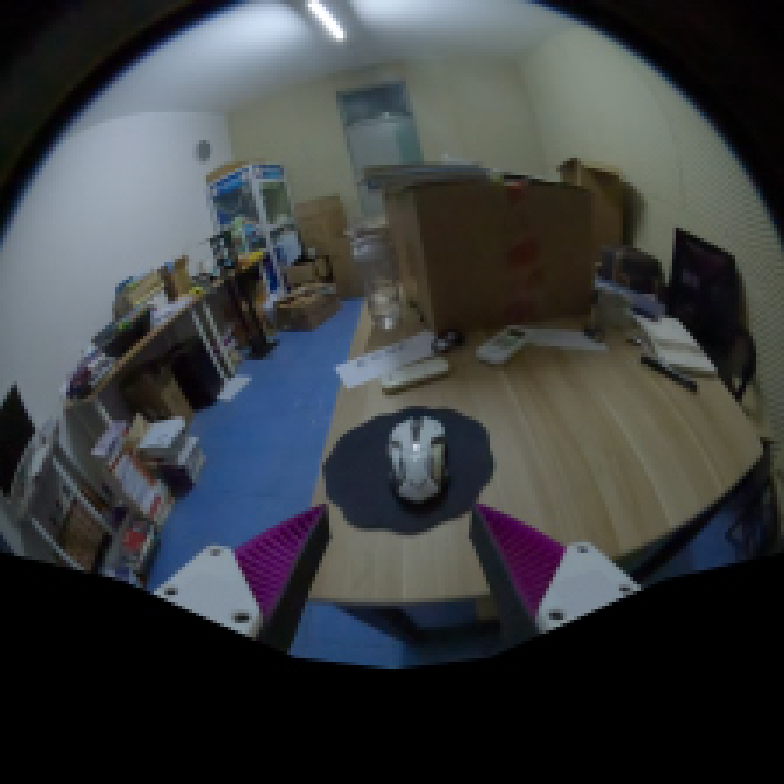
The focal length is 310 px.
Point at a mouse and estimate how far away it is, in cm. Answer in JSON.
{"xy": [418, 446], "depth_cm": 35.3}
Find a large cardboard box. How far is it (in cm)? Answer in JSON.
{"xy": [488, 253], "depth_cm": 52.8}
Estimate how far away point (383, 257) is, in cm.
61.8
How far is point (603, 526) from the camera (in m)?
0.245
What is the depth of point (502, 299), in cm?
58.6
